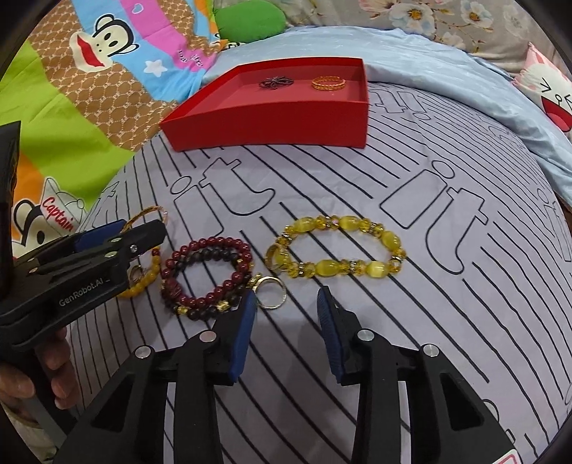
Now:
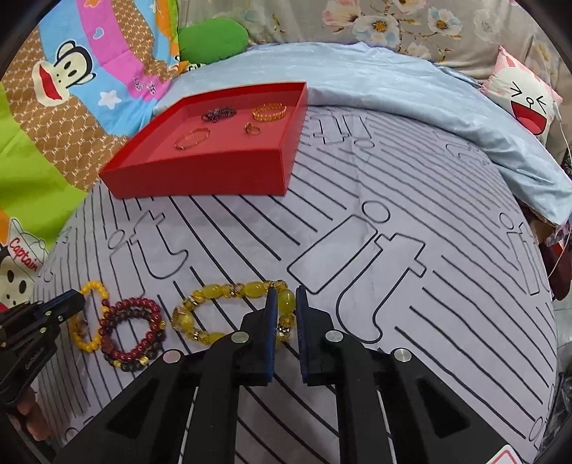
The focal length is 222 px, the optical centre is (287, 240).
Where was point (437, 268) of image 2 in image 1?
[496, 221]
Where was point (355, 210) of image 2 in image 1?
[426, 165]
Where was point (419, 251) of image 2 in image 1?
[481, 204]
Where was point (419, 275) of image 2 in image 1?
[484, 223]
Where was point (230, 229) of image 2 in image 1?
[317, 171]
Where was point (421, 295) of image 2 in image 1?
[487, 239]
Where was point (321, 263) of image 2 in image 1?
[407, 203]
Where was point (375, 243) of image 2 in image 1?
[447, 193]
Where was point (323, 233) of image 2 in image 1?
[404, 180]
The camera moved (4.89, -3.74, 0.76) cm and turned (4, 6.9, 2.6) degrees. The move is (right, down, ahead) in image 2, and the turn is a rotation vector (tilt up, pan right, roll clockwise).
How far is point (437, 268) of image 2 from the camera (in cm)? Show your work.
Same point in image 1: (496, 221)
Lens distortion: too large to triangulate
Depth ≈ 14.2 cm
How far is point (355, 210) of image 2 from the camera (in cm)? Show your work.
Same point in image 1: (426, 165)
Lens distortion: too large to triangulate
Depth ≈ 18.3 cm
